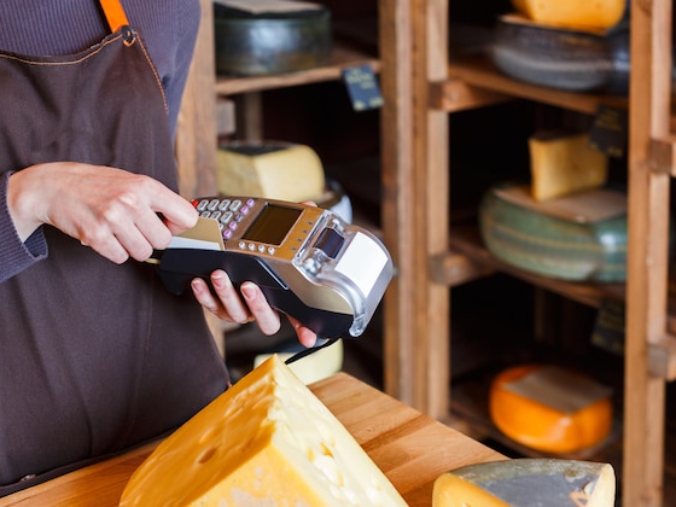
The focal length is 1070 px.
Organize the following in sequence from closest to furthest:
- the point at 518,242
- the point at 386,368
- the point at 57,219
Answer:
the point at 57,219
the point at 518,242
the point at 386,368

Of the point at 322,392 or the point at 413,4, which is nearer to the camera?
the point at 322,392

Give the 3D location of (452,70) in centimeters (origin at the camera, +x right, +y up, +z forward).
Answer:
(25, 40, 234)

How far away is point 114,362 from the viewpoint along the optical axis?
1.14 meters

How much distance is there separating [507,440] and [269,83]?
3.09 ft

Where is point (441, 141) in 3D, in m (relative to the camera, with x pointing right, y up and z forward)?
(0.23, 0.25, 2.38)

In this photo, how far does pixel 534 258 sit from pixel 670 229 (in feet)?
0.91

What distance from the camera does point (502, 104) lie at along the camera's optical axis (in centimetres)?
284

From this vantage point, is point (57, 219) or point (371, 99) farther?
point (371, 99)

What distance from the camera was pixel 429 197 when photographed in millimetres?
2412

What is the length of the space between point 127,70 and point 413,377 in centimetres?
159

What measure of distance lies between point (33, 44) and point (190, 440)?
0.49 m

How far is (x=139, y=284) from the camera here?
3.79 ft

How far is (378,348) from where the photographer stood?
2.85 meters

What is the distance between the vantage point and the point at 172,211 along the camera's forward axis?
38.4 inches

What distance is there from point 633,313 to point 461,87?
0.65 m

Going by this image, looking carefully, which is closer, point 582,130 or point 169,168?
point 169,168

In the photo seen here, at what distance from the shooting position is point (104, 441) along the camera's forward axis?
3.77 ft

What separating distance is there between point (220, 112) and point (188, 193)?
0.17 metres

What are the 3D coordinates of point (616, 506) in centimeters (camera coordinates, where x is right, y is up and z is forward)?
(60, -54, 230)

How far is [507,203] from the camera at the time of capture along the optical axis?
2240 millimetres

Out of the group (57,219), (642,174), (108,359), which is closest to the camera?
(57,219)

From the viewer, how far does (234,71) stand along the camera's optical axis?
216 centimetres
